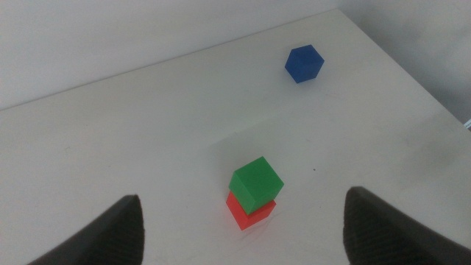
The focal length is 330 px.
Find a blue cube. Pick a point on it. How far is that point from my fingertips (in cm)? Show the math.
Where the fingertips would meet: at (249, 214), depth ≈ 11.9 cm
Blue cube: at (305, 62), depth ≈ 67.7 cm
Forward = object depth - fingertip depth = 67.7 - 11.9 = 55.8 cm
Right of the fingertips ≈ 13.0 cm
Down from the fingertips ≈ -17.5 cm
Distance = √(forward² + right² + down²) = √(55.8² + 13.0² + (-17.5)²) = 59.9 cm
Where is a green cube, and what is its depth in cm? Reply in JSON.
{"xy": [255, 185], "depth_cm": 42.2}
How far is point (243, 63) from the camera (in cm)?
73.1
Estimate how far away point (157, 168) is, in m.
0.560
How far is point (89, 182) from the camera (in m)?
0.531
